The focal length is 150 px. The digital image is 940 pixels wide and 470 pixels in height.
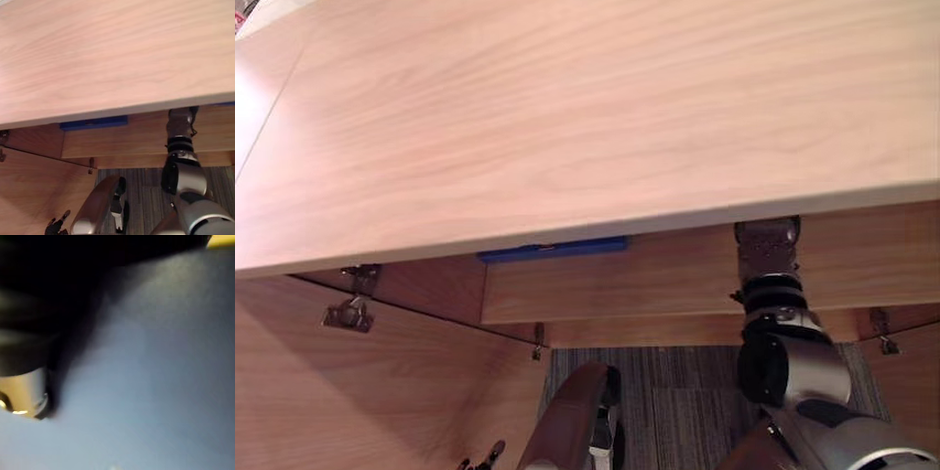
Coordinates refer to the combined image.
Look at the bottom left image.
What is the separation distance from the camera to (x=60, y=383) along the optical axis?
14.2 centimetres

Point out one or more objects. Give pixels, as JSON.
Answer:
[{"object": "blue folder", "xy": [174, 357]}]

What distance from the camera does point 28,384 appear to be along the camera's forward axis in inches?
3.82

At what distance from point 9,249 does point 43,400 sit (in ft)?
0.31

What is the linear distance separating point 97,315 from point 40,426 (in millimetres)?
140

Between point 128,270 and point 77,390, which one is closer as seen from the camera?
point 128,270

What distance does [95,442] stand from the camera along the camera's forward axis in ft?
0.48

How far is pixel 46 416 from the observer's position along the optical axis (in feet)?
0.49

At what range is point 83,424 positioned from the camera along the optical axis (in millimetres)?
143

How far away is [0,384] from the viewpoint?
0.10 meters

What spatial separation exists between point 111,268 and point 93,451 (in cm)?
16.5

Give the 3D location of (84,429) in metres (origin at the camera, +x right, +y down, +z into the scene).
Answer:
(-0.033, 0.076, 0.145)

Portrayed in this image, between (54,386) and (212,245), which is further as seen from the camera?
(54,386)

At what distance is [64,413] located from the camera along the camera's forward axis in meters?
0.15

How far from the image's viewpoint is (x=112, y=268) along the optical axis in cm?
6.9

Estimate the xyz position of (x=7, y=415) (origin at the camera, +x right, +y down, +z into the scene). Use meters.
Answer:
(-0.132, 0.076, 0.177)

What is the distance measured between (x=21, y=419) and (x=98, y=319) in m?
0.15

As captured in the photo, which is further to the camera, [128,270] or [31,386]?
[31,386]
